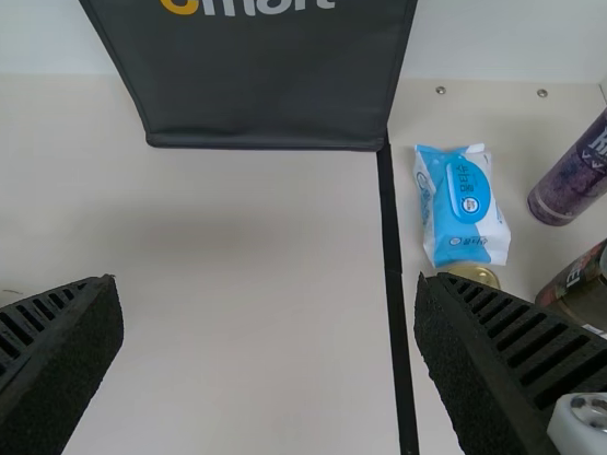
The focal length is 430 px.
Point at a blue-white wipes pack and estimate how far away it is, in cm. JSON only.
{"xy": [465, 225], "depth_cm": 44.5}
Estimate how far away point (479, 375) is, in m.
0.077
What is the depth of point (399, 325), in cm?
45.0
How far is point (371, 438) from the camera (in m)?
0.403
